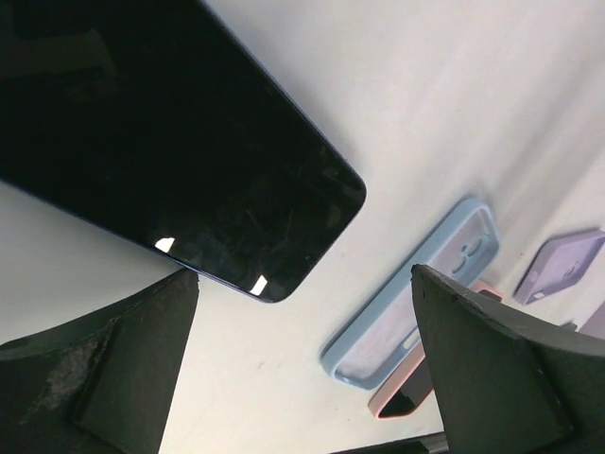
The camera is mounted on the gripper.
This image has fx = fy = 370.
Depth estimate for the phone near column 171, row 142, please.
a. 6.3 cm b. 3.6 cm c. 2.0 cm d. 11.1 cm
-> d
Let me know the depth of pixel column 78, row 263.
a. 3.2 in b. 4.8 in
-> b
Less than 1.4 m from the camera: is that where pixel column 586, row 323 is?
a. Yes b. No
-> a
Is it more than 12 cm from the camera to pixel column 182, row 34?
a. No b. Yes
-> a
